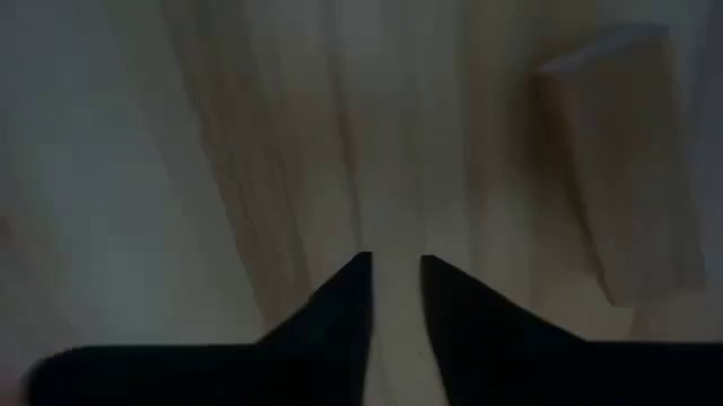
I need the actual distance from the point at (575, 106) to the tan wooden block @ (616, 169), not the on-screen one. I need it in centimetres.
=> 2.2
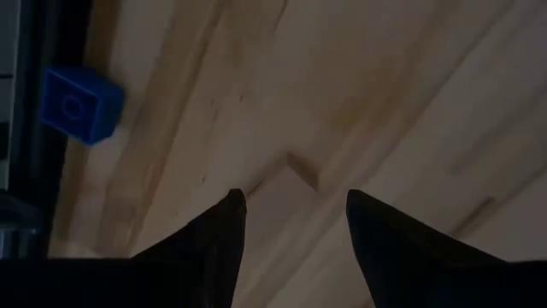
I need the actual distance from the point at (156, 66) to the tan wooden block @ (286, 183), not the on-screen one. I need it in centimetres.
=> 10.0
